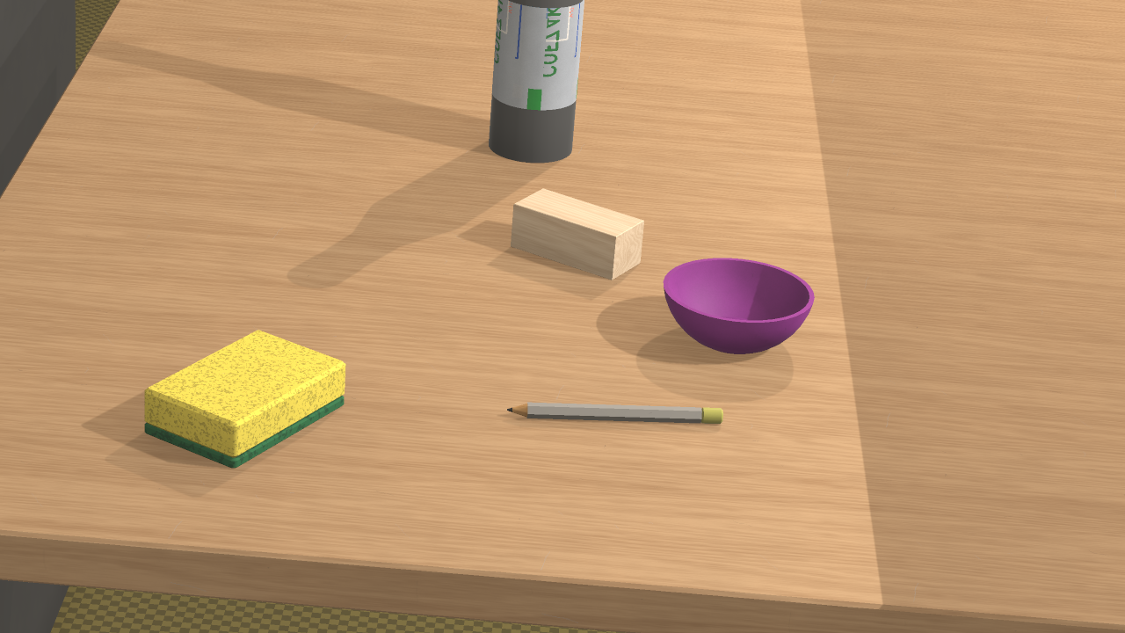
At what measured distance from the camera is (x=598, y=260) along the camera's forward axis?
1668 millimetres

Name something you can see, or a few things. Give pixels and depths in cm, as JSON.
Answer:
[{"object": "bowl", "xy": [736, 303], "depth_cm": 162.6}, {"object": "sponge", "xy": [244, 398], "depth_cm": 142.4}]

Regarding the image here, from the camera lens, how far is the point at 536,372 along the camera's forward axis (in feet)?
5.060

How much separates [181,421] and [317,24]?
2.330 feet

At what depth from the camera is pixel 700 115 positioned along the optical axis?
6.388 ft

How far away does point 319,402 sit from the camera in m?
1.462

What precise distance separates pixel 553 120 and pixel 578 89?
6.14 inches

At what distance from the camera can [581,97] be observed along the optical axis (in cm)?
196.3

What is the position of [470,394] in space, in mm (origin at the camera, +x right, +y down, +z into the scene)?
(-53, 45, 1510)

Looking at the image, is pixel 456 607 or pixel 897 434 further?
pixel 897 434

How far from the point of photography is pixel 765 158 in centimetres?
187.8

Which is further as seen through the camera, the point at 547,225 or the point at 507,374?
the point at 547,225

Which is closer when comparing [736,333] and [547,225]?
[736,333]

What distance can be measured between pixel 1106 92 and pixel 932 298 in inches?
17.97

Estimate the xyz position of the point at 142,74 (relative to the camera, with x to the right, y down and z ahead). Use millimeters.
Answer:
(-312, -180, 1938)

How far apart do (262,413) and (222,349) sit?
0.075 m

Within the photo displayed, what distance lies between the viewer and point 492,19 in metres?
2.108

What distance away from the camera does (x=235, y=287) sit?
1.616 meters
